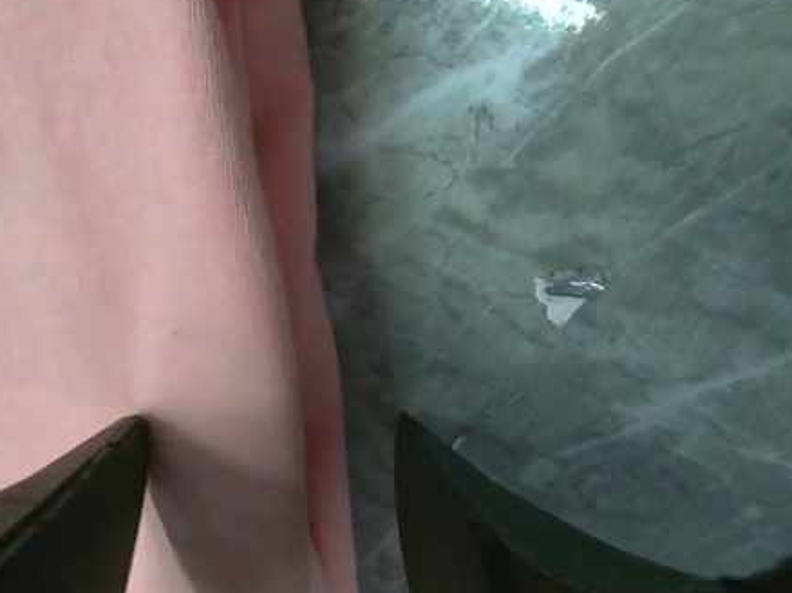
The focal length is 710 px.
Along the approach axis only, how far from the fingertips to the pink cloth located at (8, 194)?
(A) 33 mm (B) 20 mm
(A)
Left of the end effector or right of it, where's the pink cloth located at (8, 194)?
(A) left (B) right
(A)
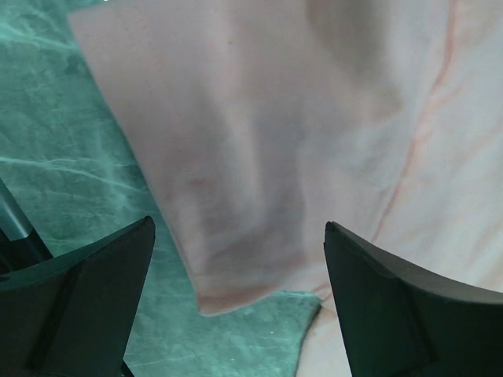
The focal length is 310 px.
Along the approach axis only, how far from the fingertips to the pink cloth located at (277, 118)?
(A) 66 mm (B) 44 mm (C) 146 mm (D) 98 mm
(B)
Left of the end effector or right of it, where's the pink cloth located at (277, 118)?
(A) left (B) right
(B)
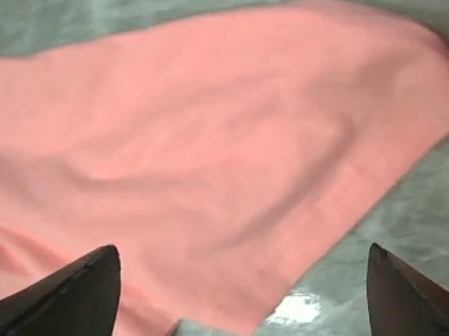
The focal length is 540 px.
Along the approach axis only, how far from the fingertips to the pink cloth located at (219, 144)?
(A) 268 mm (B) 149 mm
(B)
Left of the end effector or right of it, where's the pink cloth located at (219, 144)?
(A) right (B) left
(B)
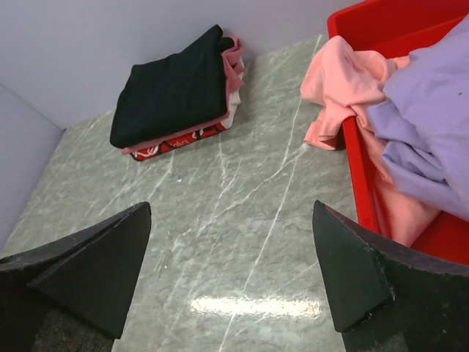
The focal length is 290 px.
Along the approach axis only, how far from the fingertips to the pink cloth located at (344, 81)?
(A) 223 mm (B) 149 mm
(A)
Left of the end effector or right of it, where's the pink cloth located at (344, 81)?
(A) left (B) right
(B)
